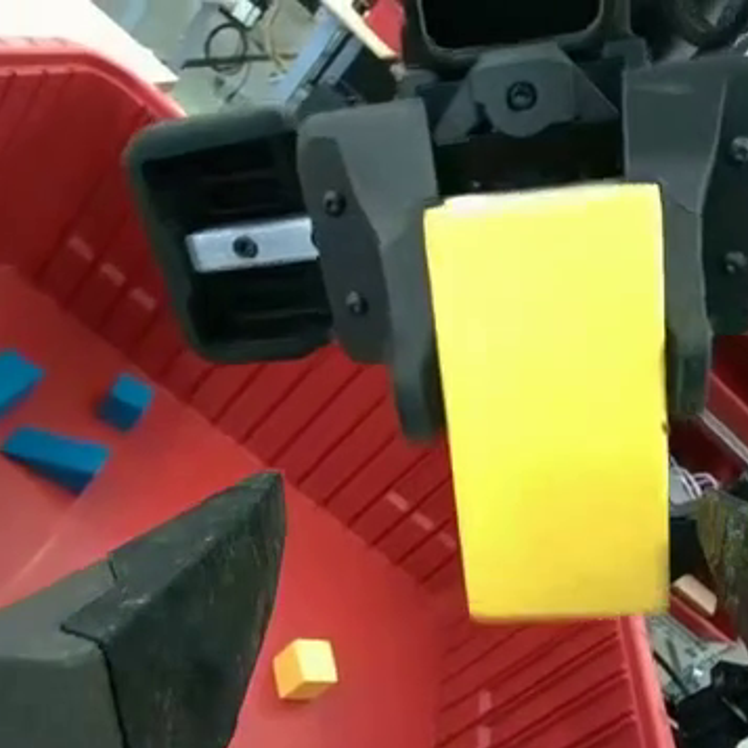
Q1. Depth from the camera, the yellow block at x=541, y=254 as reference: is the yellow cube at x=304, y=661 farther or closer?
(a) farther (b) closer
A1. (a)

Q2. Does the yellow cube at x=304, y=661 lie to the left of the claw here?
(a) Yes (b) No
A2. (a)

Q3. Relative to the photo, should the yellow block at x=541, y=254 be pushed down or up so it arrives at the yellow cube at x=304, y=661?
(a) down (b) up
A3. (a)

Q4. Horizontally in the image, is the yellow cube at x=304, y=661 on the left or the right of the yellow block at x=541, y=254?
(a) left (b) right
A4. (a)

